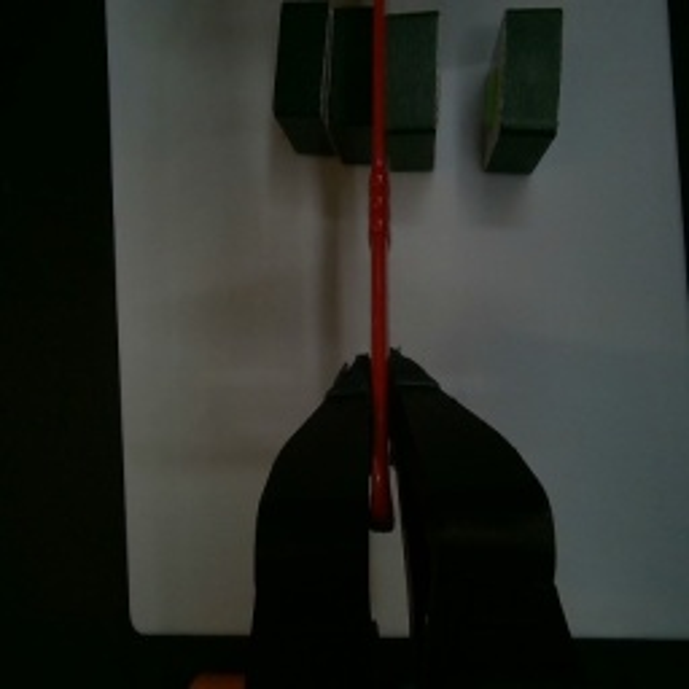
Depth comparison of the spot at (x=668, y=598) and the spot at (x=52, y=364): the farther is the spot at (x=52, y=364).
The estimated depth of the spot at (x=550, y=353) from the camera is 0.199 m.
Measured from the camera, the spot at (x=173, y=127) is 0.230 m away.
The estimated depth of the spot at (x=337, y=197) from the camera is 0.215 m.
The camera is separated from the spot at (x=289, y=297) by 0.217 m.
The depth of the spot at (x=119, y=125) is 0.236 m.
